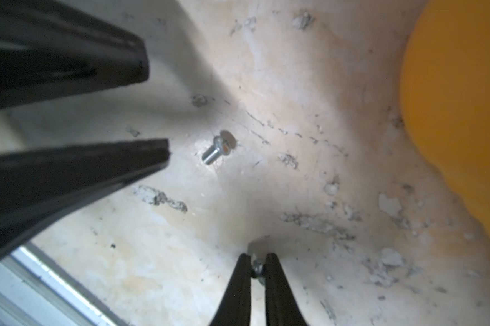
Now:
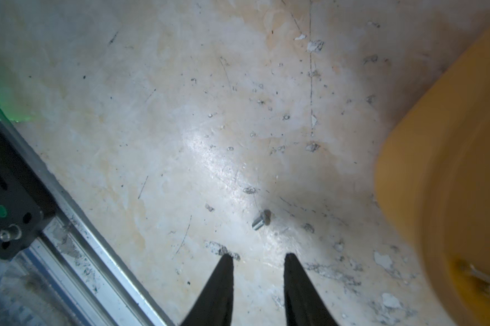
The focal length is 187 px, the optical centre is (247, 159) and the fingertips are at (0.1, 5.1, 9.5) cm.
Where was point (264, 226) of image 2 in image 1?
[221, 158]
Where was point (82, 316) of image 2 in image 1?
out of view
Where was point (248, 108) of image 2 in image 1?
out of view
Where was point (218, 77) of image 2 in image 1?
out of view
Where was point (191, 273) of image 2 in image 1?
[114, 232]
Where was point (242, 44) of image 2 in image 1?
out of view
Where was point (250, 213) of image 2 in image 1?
[200, 139]
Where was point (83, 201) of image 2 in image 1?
out of view
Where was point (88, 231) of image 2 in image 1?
out of view
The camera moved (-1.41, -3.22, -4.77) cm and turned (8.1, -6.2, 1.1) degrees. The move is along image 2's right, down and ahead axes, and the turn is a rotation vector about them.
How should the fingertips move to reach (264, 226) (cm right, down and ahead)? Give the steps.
In image 1: (221, 158)
Lens distortion: small, but non-square pixels can throw off triangulation
Depth by eye: about 13.3 cm
Right of the camera: about 1.2 cm
Down from the camera: about 4.4 cm
Offset = (right, down, depth) - fingertips = (1.2, 4.4, 13.3) - (0.1, 5.1, 9.5) = (1.1, -0.7, 3.8) cm
Is that point where the fingertips would close? no
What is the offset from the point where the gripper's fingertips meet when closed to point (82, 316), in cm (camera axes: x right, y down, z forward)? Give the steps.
In image 1: out of view, so can't triangulate
Depth by eye: about 16.9 cm
Right of the camera: about -15.0 cm
Down from the camera: about 13.3 cm
Offset = (right, down, depth) - fingertips = (-15.0, 13.3, 16.9) - (0.1, 5.1, 9.5) = (-15.1, 8.2, 7.4) cm
Is that point where the fingertips would close? no
